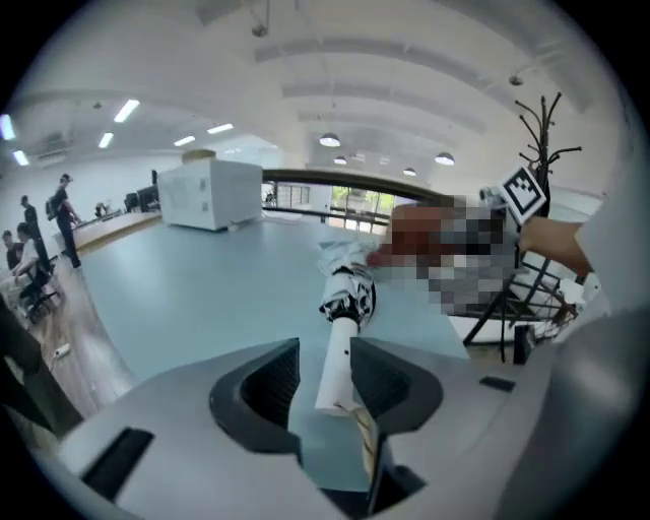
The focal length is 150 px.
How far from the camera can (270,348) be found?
0.287 feet

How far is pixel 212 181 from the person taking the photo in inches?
16.41

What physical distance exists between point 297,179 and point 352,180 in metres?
0.315

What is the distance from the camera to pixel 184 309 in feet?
0.616

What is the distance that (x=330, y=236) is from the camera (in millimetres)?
606

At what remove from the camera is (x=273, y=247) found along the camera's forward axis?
44.4cm

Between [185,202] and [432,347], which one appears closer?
[432,347]

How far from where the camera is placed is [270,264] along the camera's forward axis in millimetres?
349

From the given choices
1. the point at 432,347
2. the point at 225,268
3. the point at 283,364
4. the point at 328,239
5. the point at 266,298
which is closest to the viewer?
the point at 283,364

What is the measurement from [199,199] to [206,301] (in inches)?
18.11

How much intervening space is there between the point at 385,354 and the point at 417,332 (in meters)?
0.182

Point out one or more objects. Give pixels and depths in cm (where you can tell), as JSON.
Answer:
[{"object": "white box", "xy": [208, 194], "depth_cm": 43.3}, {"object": "coat stand", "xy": [543, 156]}]

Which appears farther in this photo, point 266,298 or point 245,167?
point 245,167

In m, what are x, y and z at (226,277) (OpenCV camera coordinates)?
(-0.197, 0.033, 0.280)

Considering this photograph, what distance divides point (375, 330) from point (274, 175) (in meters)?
0.930

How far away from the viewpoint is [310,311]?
23.3 centimetres

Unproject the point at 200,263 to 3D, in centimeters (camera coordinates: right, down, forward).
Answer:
(-29.7, 0.5, 31.0)

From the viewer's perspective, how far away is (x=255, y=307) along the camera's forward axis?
8.85 inches
